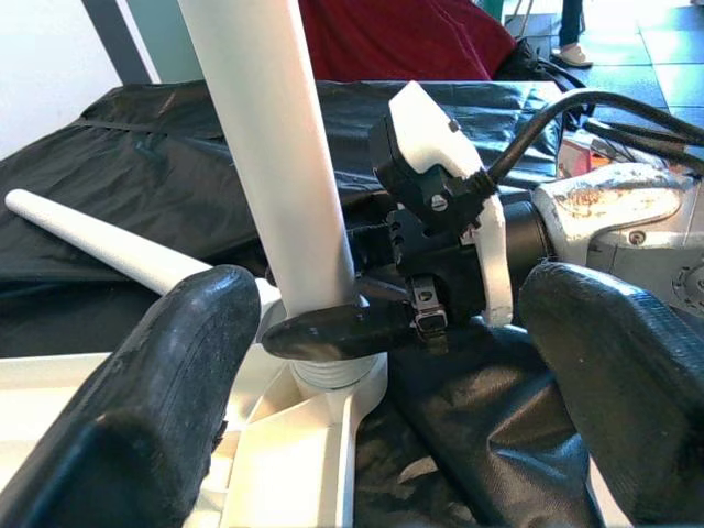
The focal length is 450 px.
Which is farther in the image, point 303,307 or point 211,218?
point 211,218

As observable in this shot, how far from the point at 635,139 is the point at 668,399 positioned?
0.602 ft

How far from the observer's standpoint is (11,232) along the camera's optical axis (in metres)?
0.460

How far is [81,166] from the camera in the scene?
0.583m

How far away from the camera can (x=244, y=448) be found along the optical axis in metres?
0.232

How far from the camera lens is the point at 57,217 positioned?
42.4cm

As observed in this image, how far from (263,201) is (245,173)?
13 mm

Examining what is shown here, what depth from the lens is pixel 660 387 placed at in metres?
0.063

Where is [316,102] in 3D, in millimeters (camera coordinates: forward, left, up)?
(157, 14, 56)

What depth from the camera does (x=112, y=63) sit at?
2.328ft

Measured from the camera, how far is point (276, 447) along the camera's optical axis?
0.763 ft

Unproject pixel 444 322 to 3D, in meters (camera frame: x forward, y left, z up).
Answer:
(0.191, -0.038, -0.025)

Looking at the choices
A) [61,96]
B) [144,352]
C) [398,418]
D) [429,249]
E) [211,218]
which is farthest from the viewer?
[61,96]

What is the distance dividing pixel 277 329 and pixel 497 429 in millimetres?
132

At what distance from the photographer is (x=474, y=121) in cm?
52.2

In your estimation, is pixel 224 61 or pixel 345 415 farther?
pixel 345 415

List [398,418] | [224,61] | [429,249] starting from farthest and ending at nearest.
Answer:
[398,418], [429,249], [224,61]

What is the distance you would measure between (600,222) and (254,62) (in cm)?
15.1

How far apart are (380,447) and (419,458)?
0.075ft

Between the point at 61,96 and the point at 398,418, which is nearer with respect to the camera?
the point at 398,418

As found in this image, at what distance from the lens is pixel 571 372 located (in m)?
0.086

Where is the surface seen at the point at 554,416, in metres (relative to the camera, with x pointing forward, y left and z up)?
(0.240, -0.107, -0.082)
